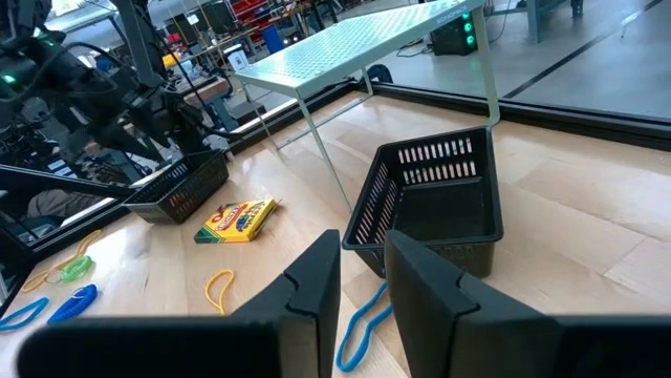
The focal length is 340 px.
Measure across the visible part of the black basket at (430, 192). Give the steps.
Actual size ≈ 11.4 cm
Edge pixels: (358, 202), (499, 202)
Apparent size = 499 − 358 = 141 px
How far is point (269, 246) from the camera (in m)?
0.39
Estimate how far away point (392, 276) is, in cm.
9.8
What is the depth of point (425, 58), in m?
3.59
